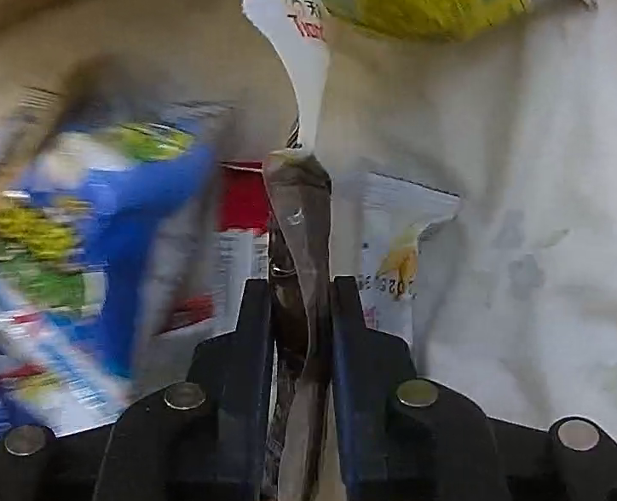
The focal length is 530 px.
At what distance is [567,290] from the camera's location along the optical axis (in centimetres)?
14.7

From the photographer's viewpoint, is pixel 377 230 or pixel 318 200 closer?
pixel 318 200

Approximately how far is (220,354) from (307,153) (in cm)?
4.5

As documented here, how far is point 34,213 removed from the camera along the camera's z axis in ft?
0.53

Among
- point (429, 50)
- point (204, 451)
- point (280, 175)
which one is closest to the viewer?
point (204, 451)

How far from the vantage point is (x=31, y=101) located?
240 mm

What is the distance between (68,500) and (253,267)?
0.11 m

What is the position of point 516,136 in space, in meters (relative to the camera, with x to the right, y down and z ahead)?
(0.066, -0.034, 0.154)

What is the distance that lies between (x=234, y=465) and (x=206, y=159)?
10.9 cm

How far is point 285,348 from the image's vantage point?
11.0 centimetres

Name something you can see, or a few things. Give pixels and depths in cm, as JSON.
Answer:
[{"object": "thin dark-and-white snack packet", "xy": [301, 243], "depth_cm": 10.7}, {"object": "blue bag", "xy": [66, 260], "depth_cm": 15.6}]

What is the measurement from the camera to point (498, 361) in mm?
157

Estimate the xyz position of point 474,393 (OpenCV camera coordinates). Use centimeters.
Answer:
(5.3, 4.7, 16.0)

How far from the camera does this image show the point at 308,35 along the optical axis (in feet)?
0.35

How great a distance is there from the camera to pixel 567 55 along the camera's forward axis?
0.14 metres

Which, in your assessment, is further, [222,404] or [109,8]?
[109,8]

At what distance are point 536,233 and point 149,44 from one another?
17.5 cm

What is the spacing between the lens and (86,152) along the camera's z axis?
0.15 m
